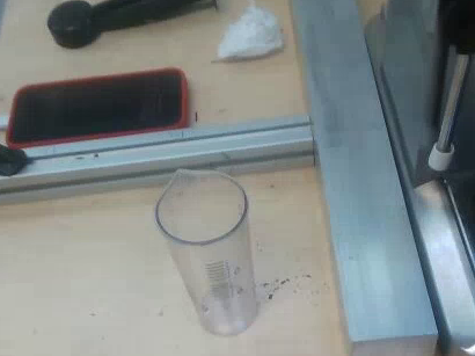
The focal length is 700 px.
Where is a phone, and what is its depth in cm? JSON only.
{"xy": [100, 106], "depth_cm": 59.2}
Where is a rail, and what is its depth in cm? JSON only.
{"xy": [117, 159], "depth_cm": 53.8}
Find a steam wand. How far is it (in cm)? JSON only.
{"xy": [450, 92], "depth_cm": 38.8}
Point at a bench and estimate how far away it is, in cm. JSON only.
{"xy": [117, 347], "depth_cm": 47.3}
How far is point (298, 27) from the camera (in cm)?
57.3
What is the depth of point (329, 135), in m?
0.500
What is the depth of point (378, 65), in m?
0.534
